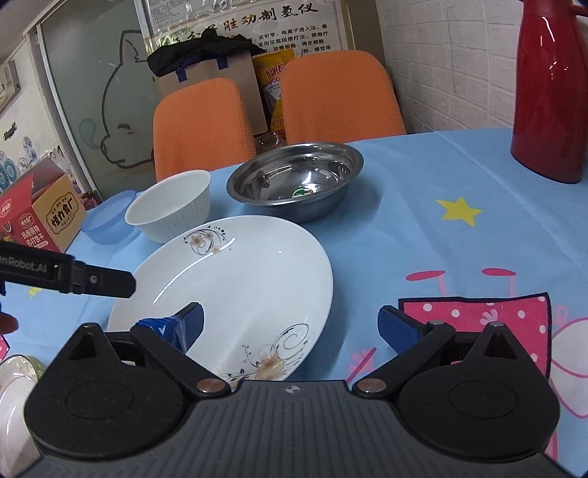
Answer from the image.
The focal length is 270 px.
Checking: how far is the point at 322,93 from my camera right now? Looks like 75.6 cm.
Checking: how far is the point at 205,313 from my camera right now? Looks like 20.7 cm.
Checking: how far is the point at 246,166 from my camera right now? Looks like 31.4 cm.
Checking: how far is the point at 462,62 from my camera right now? Looks like 49.6 cm.
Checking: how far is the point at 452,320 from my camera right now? Looks like 15.6 cm.
